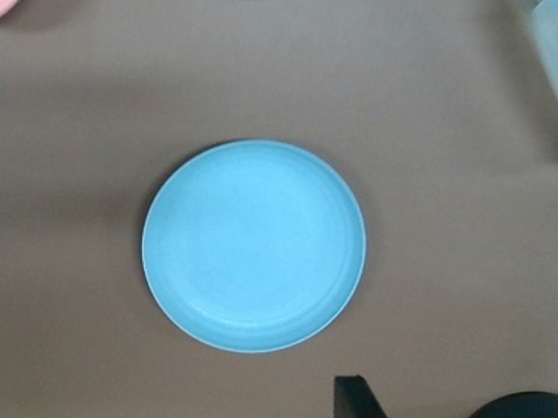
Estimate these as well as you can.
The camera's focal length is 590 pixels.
Along the gripper's pointing direction, how far is the fingertip plane from the light blue plate @ [254, 245]? Roughly is fine. Tell me briefly.
The approach-axis offset between the TCP and the light blue plate @ [254, 245] is 385 millimeters.
Is the robot's tool lined up with the light blue plate @ [254, 245], allowing 50 millimeters of error?
no
